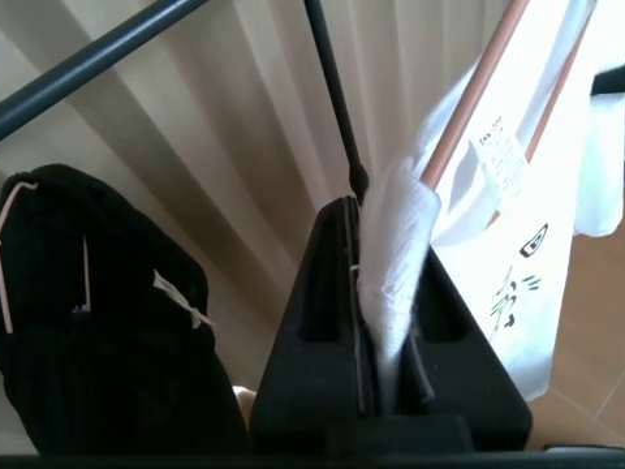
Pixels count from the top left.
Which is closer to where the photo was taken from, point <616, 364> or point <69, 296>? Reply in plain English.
Should be point <69, 296>.
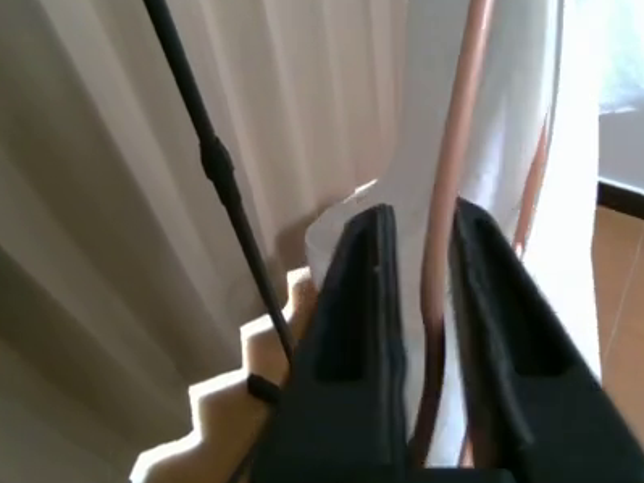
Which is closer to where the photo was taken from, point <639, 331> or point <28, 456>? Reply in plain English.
Should be point <28, 456>.
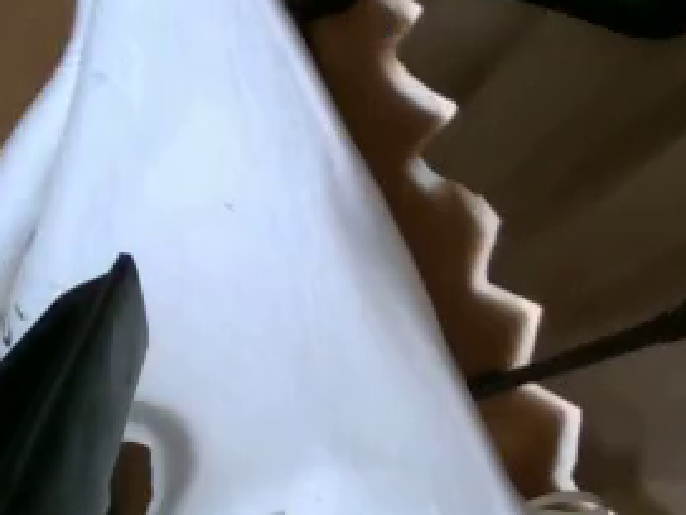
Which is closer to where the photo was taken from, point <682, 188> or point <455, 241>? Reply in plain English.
Should be point <682, 188>.
